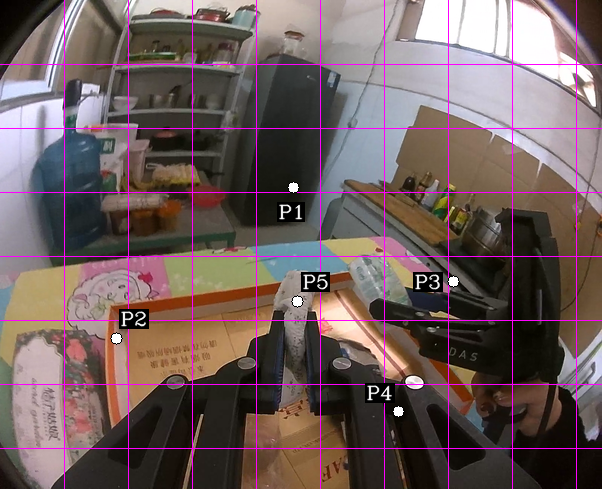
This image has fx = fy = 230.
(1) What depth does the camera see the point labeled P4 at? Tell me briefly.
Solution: That's 5.9 cm.
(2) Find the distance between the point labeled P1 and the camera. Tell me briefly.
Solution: I'd say 203.2 cm.
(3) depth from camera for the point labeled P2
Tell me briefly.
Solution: Around 14.6 cm.
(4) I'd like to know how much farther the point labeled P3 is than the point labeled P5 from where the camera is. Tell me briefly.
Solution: My estimate is 62.5 cm.
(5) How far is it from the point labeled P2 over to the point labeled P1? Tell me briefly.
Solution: Best guess: 201.4 cm.
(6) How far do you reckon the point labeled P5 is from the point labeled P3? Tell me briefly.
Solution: The distance is about 86.9 cm.
